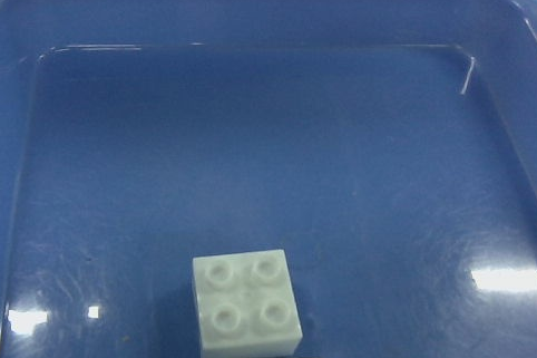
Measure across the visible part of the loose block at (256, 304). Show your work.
True span ≈ 3.2 cm
Edges: (197, 311), (294, 300)
Span in pixels = √((294 − 197)² + (311 − 300)²) = 98 px
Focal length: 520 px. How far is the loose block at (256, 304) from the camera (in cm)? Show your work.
Depth = focal length × true span / span in pixels = 520 × 3.2 / 98 = 17.0 cm
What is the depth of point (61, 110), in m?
0.230
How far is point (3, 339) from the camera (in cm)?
17.7
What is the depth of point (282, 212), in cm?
21.1
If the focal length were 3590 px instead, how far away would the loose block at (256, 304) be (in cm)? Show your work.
Depth = focal length × true span / span in pixels = 3590 × 3.2 / 98 = 117.2 cm
